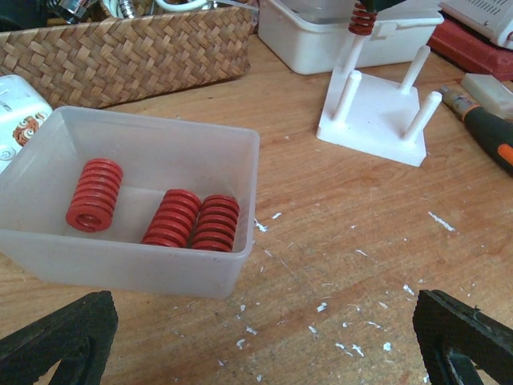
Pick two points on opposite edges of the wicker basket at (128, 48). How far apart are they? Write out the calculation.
Actual size ≈ 23.0 cm
Edge pixels: (19, 75), (248, 42)
Apparent size = √((248 − 19)² + (75 − 42)²) = 231 px
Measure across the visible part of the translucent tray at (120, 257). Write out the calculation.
Actual size ≈ 11.9 cm
Edge pixels: (116, 288), (137, 116)
Apparent size = √((137 − 116)² + (288 − 116)²) = 173 px
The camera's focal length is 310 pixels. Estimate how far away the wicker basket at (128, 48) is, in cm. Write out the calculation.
Distance from the camera = focal length × actual size / apparent size = 310 × 23.0 / 231 = 30.9 cm
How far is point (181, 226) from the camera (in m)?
0.216
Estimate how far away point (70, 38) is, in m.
0.270
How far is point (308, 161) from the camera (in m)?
0.324
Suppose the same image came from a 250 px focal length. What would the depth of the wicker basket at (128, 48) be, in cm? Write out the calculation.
Distance from the camera = focal length × actual size / apparent size = 250 × 23.0 / 231 = 24.9 cm
